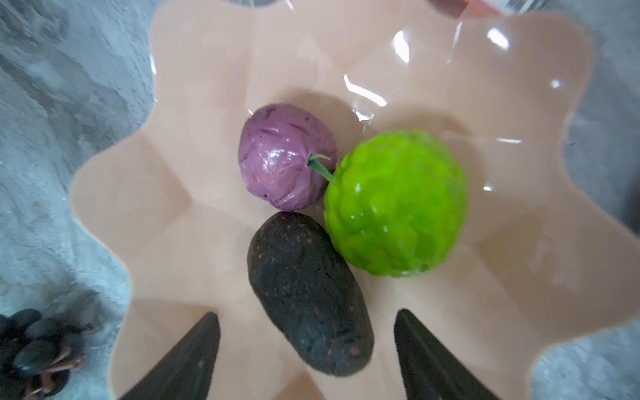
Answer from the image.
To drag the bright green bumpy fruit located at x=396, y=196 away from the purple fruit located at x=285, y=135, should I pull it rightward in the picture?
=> yes
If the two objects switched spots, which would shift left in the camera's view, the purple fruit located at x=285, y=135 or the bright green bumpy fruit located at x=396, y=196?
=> the bright green bumpy fruit
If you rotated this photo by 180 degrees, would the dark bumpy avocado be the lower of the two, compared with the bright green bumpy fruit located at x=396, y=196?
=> no
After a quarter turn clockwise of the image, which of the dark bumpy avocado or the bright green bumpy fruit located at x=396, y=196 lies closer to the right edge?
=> the bright green bumpy fruit
